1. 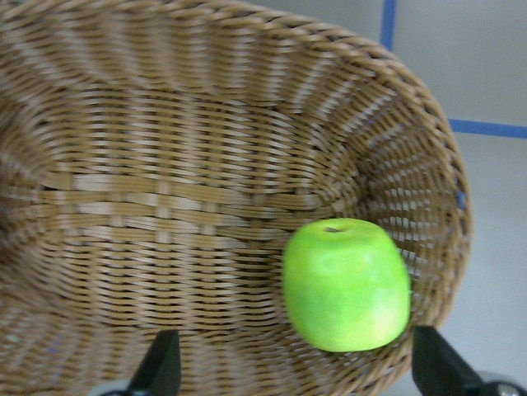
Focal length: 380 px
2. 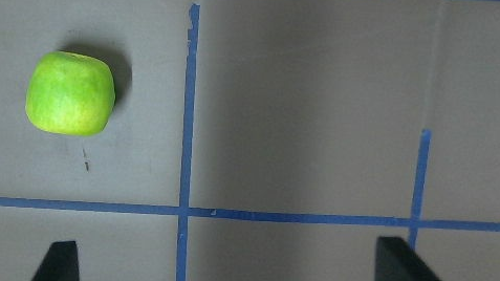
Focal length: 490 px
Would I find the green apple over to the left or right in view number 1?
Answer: right
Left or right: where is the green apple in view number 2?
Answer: left
